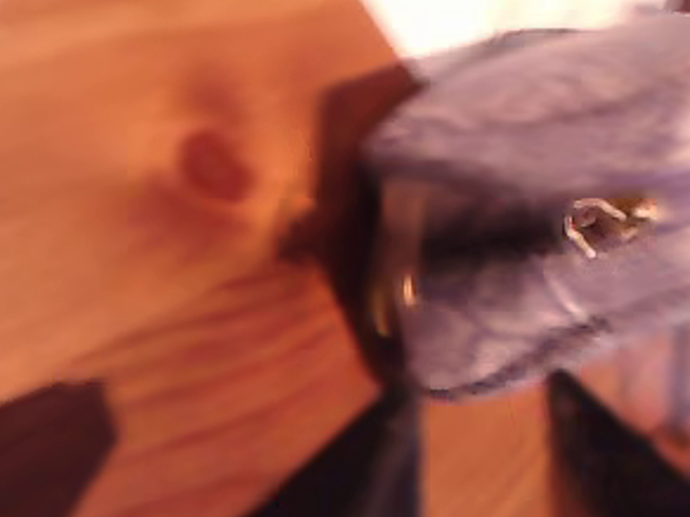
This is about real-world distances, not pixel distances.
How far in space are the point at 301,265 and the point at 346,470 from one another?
8.9 cm

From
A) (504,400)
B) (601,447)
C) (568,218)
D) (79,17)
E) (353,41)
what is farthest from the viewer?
(504,400)

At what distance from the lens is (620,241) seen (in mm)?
174

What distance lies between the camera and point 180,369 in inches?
6.74

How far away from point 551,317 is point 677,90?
44mm

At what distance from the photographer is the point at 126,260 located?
162 mm

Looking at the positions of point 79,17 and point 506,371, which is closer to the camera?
point 79,17

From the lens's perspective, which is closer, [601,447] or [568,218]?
[601,447]

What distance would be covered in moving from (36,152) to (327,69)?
64mm

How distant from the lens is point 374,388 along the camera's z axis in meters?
0.210

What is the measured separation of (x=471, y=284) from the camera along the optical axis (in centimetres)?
18.4

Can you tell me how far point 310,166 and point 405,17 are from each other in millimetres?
43

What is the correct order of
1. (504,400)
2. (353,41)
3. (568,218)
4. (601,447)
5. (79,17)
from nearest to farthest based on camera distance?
(601,447), (79,17), (568,218), (353,41), (504,400)

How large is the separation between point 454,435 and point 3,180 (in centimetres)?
12.1

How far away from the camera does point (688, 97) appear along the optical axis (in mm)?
175

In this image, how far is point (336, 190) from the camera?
0.656ft

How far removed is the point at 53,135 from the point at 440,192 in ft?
0.220

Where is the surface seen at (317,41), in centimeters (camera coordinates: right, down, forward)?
(-0.5, -4.0, 19.5)

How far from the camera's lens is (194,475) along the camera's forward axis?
0.571 feet

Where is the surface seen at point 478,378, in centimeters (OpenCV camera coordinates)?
(2.3, 2.1, 18.7)

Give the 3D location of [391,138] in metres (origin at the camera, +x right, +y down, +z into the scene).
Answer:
(0.008, -0.022, 0.194)

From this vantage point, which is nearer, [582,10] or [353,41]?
[353,41]

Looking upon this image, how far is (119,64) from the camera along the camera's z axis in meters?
0.159
